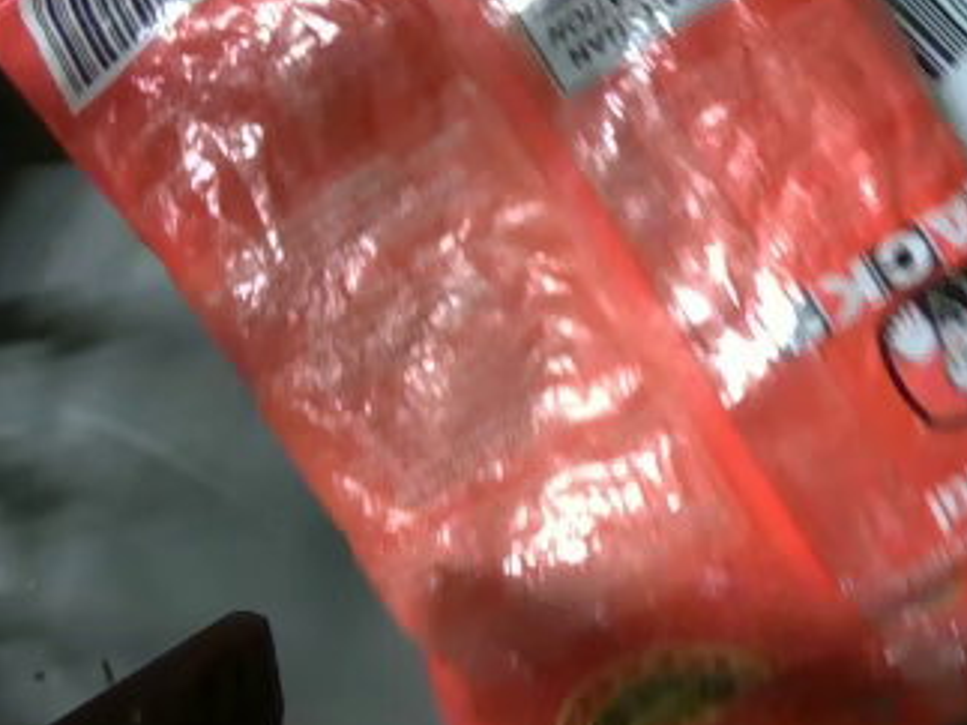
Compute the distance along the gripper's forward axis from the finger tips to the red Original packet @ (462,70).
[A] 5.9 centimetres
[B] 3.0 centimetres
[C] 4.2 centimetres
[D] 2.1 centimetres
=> [C]
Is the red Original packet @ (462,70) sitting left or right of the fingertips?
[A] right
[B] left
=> [B]
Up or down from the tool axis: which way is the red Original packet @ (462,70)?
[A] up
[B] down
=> [A]
